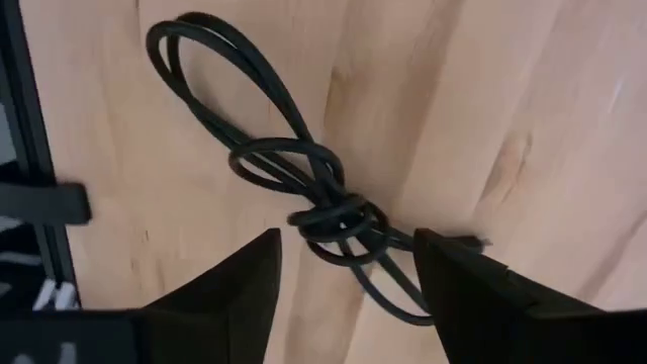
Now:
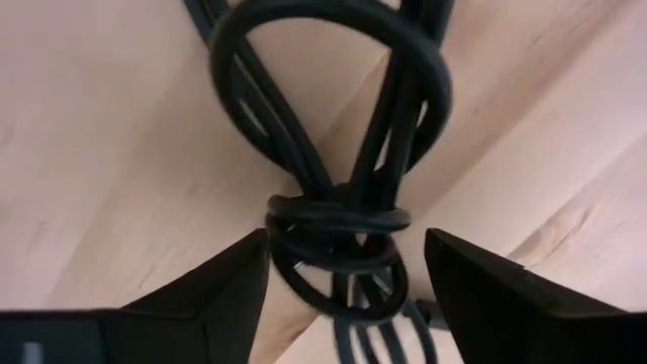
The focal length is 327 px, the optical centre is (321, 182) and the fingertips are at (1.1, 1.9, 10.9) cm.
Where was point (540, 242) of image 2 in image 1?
[503, 170]
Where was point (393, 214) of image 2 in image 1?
[351, 200]
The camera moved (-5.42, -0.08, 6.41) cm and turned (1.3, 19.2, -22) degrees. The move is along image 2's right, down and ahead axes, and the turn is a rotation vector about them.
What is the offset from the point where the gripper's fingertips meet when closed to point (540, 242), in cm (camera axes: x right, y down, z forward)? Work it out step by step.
Same point in image 1: (503, 170)
Lens distortion: small
Corrected for the turn = (503, 170) rotated by (-1.3, -19.2, 22) degrees = (372, 220)
Shift in x = 372 - 540 = -168 px
Pixels from centre = 372 - 321 = 51 px
Depth = (focal length * move right - pixels from centre * move ahead) / shift = (327 * (-5.42) - 51 * 6.41) / (-168) = (-1772.34 - 326.91) / (-168) = -2099.25 / (-168) = 12.5 cm
Right of the camera = (x - centre x) * depth / focal length = (540 - 321) * 12.5 / 327 = 8.4 cm
Down from the camera = (y - centre y) * depth / focal length = (242 - 182) * 12.5 / 327 = 2.3 cm
From the fingertips = (right, down, depth) - fingertips = (8.4, 2.3, 12.5) - (1.1, 1.9, 10.9) = (7.3, 0.4, 1.6) cm
Would closing now pinch that exact spot? no
